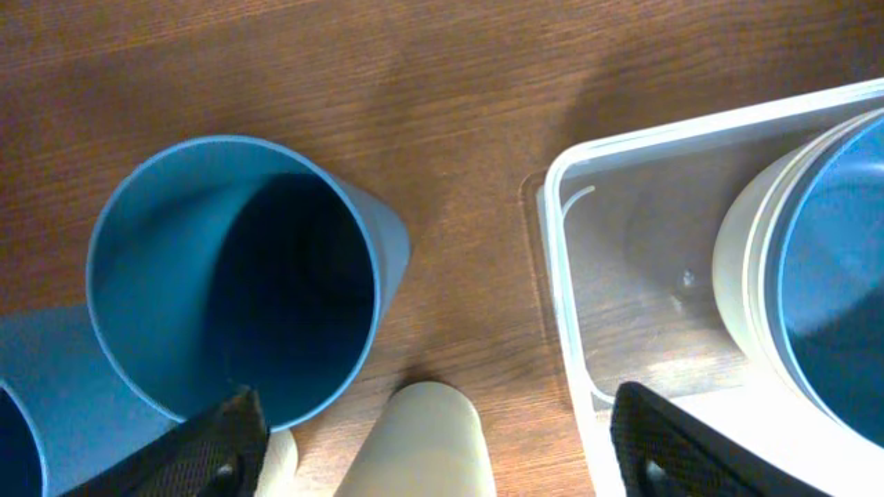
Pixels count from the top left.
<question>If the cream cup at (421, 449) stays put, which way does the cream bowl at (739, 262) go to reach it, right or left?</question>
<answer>Left</answer>
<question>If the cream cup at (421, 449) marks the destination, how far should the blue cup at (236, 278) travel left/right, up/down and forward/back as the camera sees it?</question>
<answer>9.0cm right; 7.6cm down; 1.4cm back</answer>
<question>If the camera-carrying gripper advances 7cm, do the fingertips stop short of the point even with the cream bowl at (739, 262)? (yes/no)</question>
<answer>Yes</answer>
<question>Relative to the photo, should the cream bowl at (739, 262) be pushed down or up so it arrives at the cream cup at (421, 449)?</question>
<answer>Down</answer>
